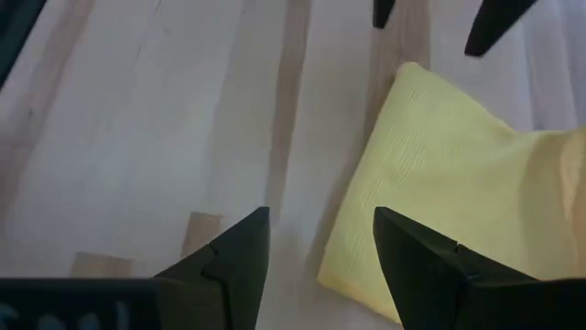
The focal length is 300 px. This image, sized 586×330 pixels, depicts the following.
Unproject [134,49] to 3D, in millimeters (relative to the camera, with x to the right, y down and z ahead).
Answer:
(-85, -62, 157)

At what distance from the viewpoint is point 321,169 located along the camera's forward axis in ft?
0.538

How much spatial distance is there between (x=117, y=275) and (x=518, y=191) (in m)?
0.220

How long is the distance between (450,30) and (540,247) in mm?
158

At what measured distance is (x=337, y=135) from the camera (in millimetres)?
172

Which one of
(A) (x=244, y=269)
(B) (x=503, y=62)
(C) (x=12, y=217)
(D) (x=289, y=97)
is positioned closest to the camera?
(A) (x=244, y=269)

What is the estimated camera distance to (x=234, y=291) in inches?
2.50

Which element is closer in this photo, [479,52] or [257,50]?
[479,52]

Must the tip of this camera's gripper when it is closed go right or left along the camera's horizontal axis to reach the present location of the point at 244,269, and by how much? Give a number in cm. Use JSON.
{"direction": "left", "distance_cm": 2.2}

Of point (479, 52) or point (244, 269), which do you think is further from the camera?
point (479, 52)

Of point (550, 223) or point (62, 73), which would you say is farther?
point (550, 223)

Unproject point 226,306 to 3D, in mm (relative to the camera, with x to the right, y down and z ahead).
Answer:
(-13, 28, 59)

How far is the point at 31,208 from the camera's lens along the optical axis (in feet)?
0.416

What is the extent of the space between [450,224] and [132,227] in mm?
162

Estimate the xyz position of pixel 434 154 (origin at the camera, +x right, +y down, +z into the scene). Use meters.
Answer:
(0.080, -0.007, 0.171)

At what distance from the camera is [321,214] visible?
6.18 inches

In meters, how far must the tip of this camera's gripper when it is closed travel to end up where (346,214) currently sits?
0.048

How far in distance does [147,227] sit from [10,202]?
5.6 centimetres

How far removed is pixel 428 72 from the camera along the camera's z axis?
0.617 feet

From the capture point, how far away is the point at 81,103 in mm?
143

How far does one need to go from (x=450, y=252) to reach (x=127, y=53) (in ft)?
0.561

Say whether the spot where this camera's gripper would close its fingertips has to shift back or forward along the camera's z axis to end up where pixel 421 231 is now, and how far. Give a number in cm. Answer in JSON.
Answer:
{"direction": "back", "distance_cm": 2.6}

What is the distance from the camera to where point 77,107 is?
142 mm

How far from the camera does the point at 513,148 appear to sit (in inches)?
7.22

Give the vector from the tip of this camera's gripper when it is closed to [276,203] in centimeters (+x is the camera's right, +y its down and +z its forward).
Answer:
(-2.0, 0.1, 4.4)

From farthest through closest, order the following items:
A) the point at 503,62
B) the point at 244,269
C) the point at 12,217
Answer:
1. the point at 503,62
2. the point at 12,217
3. the point at 244,269
